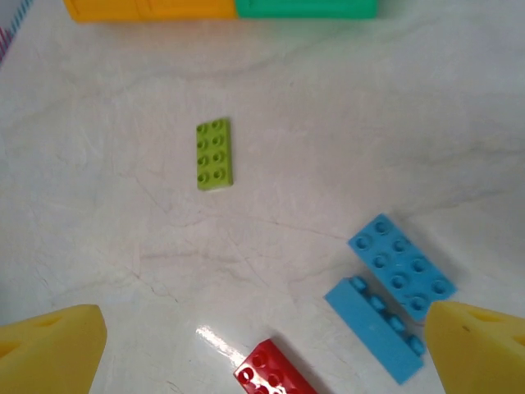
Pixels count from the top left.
Suppose a hand presses on the camera-view left side of the blue brick @ (413,279) and shoves it sideways; will the blue brick @ (413,279) go away from the gripper or toward the gripper? Away from the gripper.
A point one quarter of the way from the lime green brick @ (214,139) toward the blue brick @ (413,279) lies on which side of the lime green brick @ (214,139), left or right? Right.
If the blue brick @ (413,279) and the lime green brick @ (214,139) swapped places, would the blue brick @ (413,279) end up closer to the camera than it is now? No.
In an image editor, if I drag the lime green brick @ (214,139) horizontally until it overlaps the gripper, which direction, left or right, do I drag? Right.
